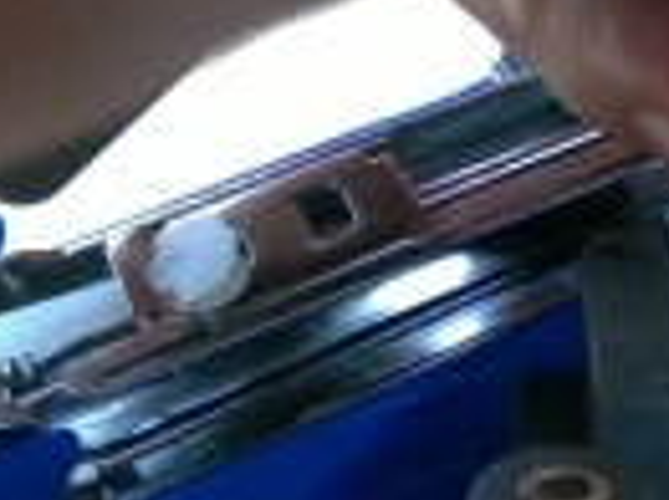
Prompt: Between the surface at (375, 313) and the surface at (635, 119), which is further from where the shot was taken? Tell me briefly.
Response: Farther: the surface at (375, 313)

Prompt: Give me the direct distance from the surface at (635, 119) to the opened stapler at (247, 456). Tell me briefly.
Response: About 4.2 centimetres, straight-line.

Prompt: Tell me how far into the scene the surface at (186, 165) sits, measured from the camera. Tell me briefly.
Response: Somewhere near 14.7 centimetres.

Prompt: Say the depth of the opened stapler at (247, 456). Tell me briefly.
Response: The camera is 9.3 centimetres from the opened stapler at (247, 456).

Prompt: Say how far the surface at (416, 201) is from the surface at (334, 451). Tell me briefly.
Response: I'd say 2.3 centimetres.

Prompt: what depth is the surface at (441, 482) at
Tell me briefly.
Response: 9.4 centimetres from the camera.

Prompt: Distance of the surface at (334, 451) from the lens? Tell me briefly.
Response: It's 9.4 centimetres away.

